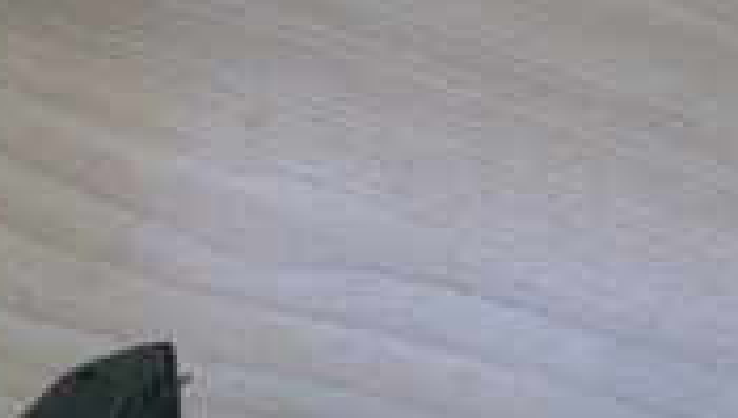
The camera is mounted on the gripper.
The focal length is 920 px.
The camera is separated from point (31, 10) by 20 cm.
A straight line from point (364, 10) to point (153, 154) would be 5 cm long.
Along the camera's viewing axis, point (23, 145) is 18 cm out.
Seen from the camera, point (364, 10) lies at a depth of 19 cm.
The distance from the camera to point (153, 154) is 18 cm.
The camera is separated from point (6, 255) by 17 cm.
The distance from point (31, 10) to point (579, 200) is 12 cm.
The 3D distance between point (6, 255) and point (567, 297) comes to 10 cm.
